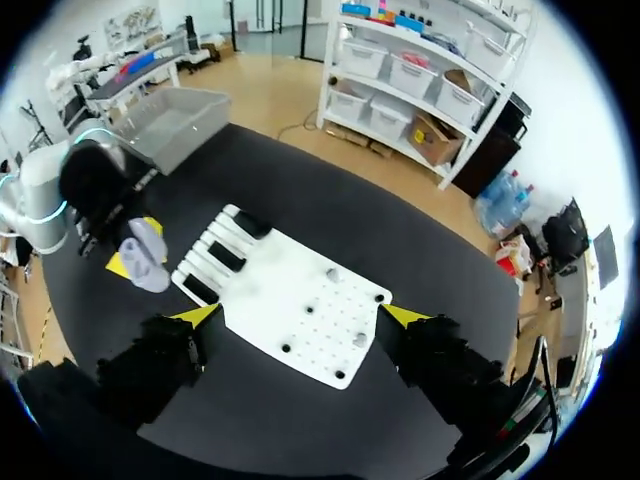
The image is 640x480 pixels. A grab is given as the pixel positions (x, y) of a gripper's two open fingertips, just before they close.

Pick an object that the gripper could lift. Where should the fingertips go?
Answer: [[319, 269], [341, 285]]

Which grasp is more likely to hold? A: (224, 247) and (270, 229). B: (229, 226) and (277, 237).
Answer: B

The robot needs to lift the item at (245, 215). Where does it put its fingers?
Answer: [[243, 241], [263, 218]]

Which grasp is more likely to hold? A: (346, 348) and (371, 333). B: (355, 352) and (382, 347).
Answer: A

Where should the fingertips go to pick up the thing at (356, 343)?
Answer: [[341, 343], [374, 338]]

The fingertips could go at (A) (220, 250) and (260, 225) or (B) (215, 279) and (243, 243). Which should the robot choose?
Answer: B

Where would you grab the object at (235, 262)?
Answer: [[221, 273], [238, 249]]

